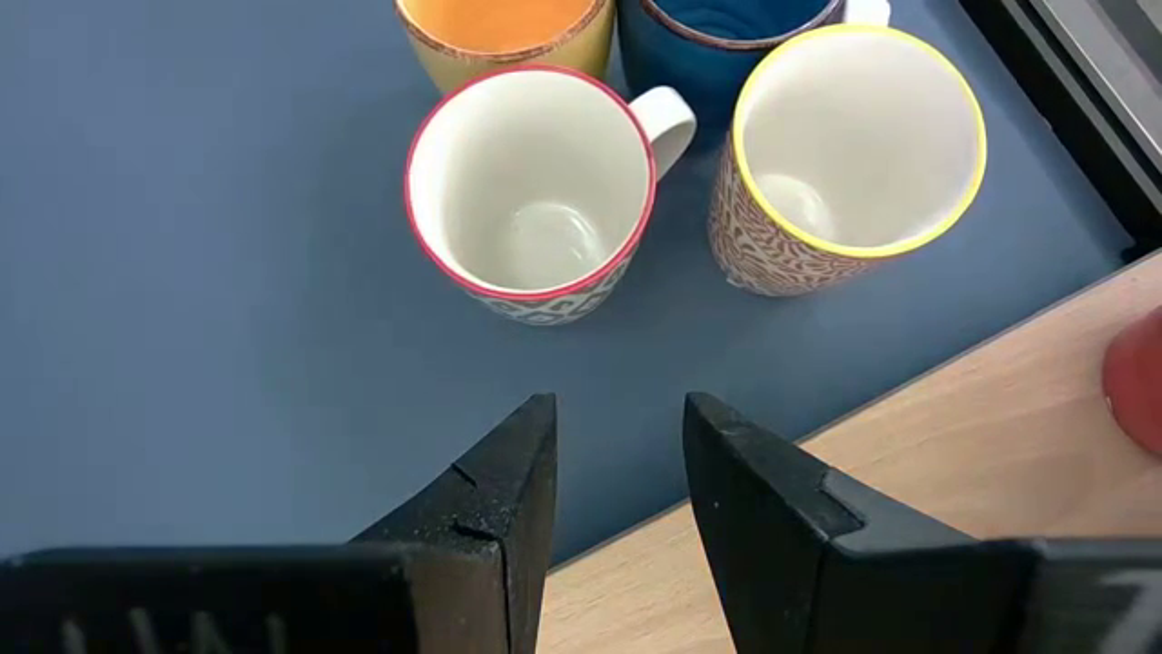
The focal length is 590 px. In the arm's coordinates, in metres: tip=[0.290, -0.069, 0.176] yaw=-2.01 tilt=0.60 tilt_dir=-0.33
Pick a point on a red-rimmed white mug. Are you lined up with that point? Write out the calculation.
Red-rimmed white mug: at (538, 157)
Going straight down, the gripper lands at: (631, 454)
Offset right in the image ≈ -0.039 m
Offset up in the image ≈ 0.122 m
Image right, in the arm's axes = (cos(yaw), sin(yaw)) = (cos(-2.01), sin(-2.01)) = (-0.425, -0.905)
Image up, in the arm's axes = (-sin(yaw), cos(yaw)) = (0.905, -0.425)
Move = offset right × image right + offset up × image up = -0.039 × (-0.425, -0.905) + 0.122 × (0.905, -0.425) = (0.127, -0.017) m
Goal = tip + move = (0.290, -0.069) + (0.127, -0.017) = (0.417, -0.086) m
Distance to move = √(0.127² + (-0.017)²) = 0.128 m
Lined up (within 0.02 m)? 0.128 ≥ 0.02, so no
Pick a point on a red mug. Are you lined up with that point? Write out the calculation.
Red mug: at (1132, 371)
Going straight down, the gripper lands at: (631, 454)
Offset right in the image ≈ 0.192 m
Offset up in the image ≈ 0.031 m
Image right, in the arm's axes = (cos(yaw), sin(yaw)) = (cos(-2.01), sin(-2.01)) = (-0.425, -0.905)
Image up, in the arm's axes = (-sin(yaw), cos(yaw)) = (0.905, -0.425)
Move = offset right × image right + offset up × image up = 0.192 × (-0.425, -0.905) + 0.031 × (0.905, -0.425) = (-0.054, -0.187) m
Goal = tip + move = (0.290, -0.069) + (-0.054, -0.187) = (0.236, -0.256) m
Distance to move = √((-0.054)² + (-0.187)²) = 0.195 m
Lined up (within 0.02 m)? 0.195 ≥ 0.02, so no
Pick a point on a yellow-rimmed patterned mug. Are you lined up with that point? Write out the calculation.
Yellow-rimmed patterned mug: at (854, 153)
Going straight down, the gripper lands at: (631, 454)
Offset right in the image ≈ 0.096 m
Offset up in the image ≈ 0.125 m
Image right, in the arm's axes = (cos(yaw), sin(yaw)) = (cos(-2.01), sin(-2.01)) = (-0.425, -0.905)
Image up, in the arm's axes = (-sin(yaw), cos(yaw)) = (0.905, -0.425)
Move = offset right × image right + offset up × image up = 0.096 × (-0.425, -0.905) + 0.125 × (0.905, -0.425) = (0.072, -0.140) m
Goal = tip + move = (0.290, -0.069) + (0.072, -0.140) = (0.362, -0.209) m
Distance to move = √(0.072² + (-0.140)²) = 0.157 m
Lined up (within 0.02 m)? 0.157 ≥ 0.02, so no
